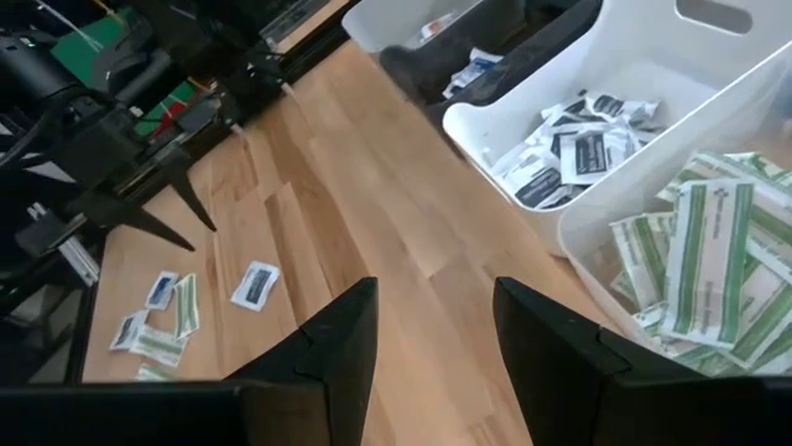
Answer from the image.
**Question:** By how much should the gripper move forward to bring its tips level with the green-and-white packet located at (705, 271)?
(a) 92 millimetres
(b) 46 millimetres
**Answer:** a

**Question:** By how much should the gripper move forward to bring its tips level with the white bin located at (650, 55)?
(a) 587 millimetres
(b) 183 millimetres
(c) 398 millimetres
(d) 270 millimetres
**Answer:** d

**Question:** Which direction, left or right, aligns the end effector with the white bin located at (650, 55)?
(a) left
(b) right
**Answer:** b

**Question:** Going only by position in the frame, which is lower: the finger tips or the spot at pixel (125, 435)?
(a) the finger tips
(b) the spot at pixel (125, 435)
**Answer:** b

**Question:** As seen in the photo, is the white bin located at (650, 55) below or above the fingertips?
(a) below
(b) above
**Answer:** b

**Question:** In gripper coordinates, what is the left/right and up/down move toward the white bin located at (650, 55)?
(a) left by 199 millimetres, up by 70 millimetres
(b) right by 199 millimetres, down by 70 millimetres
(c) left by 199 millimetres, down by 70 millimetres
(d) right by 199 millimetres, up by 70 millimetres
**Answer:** d

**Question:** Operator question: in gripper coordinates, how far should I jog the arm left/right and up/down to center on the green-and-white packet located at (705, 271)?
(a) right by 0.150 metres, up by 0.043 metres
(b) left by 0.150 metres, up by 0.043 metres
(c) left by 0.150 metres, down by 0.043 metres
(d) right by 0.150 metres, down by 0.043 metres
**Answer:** d

